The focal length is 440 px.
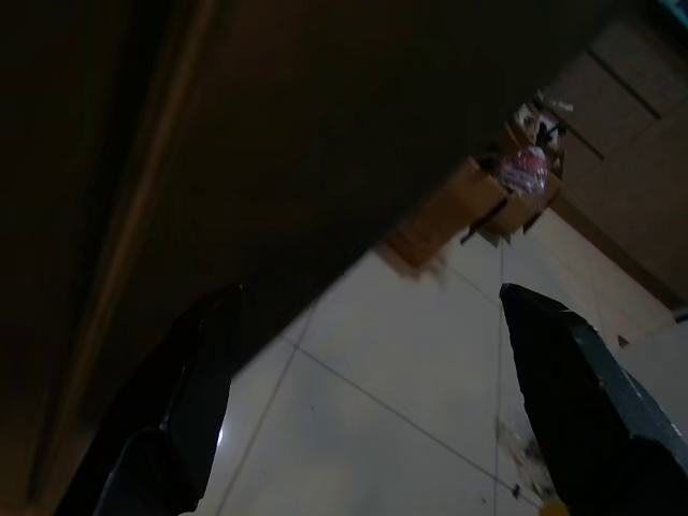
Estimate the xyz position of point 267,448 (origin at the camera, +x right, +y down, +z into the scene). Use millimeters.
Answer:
(-146, 349, 789)

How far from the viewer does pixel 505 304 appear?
0.365 ft

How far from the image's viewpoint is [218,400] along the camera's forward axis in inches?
3.68

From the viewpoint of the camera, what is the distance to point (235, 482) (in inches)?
29.02

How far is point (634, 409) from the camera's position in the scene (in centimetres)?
6.9

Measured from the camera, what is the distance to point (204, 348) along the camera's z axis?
84 mm

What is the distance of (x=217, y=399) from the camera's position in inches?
3.68

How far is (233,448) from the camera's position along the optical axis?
766 mm

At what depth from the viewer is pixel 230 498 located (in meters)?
0.718

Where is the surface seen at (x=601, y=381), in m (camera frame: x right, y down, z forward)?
(0.042, 0.021, 0.073)

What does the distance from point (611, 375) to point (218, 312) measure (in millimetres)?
76

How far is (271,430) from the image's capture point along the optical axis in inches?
31.92

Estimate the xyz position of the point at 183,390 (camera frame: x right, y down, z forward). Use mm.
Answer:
(-28, 23, 73)
